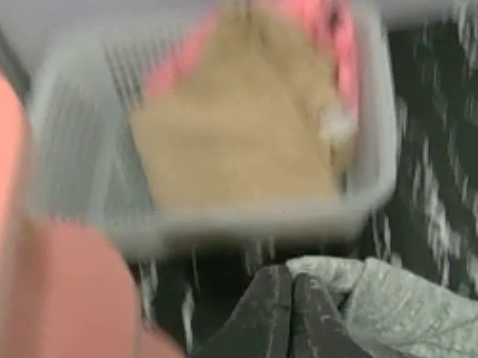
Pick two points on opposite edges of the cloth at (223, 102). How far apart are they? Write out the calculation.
Real size ≈ 22.8 cm
Opposite edges: (131, 112), (336, 91)
Apparent size = √((336 - 131)² + (112 - 91)²) = 206 px
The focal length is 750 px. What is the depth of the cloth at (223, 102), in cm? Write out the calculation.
Depth = focal length · real size / apparent size = 750 · 22.8 / 206 = 83.0 cm
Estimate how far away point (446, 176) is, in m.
0.75
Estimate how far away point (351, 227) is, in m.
0.69
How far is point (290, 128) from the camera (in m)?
0.75
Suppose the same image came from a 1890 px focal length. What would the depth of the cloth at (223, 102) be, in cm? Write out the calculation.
Depth = focal length · real size / apparent size = 1890 · 22.8 / 206 = 209.2 cm
